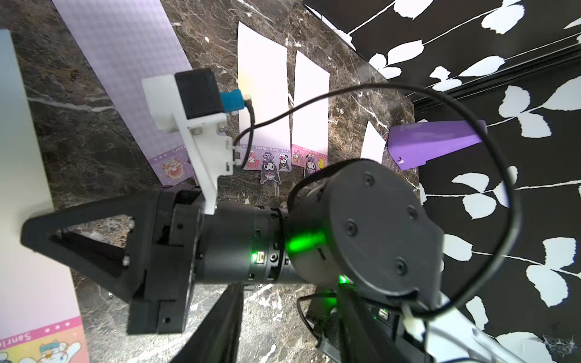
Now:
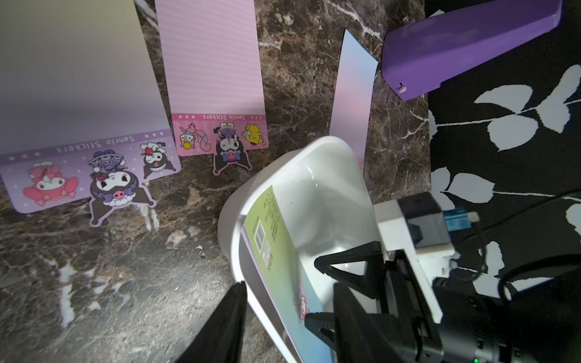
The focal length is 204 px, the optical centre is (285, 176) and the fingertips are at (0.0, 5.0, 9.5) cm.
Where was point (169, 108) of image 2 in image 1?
[291, 141]
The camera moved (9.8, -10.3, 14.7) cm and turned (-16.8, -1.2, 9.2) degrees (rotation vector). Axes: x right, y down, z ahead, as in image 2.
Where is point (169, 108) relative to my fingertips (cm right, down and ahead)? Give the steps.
Same point in image 1: (291, 141)
Lens distortion: small
With the camera's turn undone = (291, 141) rotated by (16.8, 1.2, -9.2) degrees = (285, 73)
Shift in x = 285 - 169 = 116 px
Pixels from centre = 285 - 285 = 0 px
Depth = (focal length · move right - pixels from centre · move ahead) / shift = (204 · 9.8 - 0 · 14.7) / 116 = (1999.2 - 0) / 116 = 1999.2 / 116 = 17.2 cm
Right of the camera ≈ -9.8 cm
Down from the camera ≈ -5.4 cm
Offset = (right, down, depth) - fingertips = (-9.8, -5.4, 17.2) - (0.0, 5.0, 9.5) = (-9.8, -10.4, 7.7) cm
Between the fingers? no
